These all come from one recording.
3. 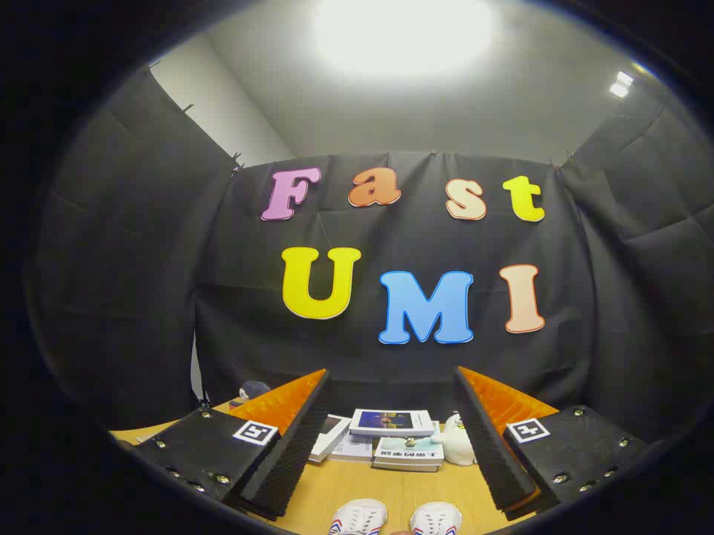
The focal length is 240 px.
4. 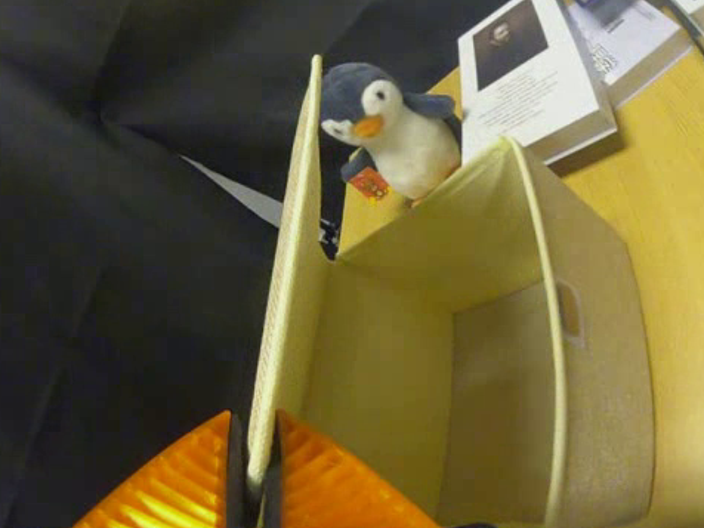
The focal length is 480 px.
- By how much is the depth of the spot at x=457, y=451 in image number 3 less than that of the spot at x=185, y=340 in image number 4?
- 54.9 centimeters.
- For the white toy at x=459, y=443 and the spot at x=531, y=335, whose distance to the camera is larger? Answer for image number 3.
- The spot at x=531, y=335.
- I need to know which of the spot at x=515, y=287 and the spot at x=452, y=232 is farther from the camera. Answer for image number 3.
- The spot at x=452, y=232.
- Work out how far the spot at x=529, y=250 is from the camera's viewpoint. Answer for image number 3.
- Approximately 82.0 centimeters.
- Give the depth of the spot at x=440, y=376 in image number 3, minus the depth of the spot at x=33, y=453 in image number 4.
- 14.8 centimeters.
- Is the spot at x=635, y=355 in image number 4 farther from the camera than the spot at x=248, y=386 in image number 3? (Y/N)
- N.
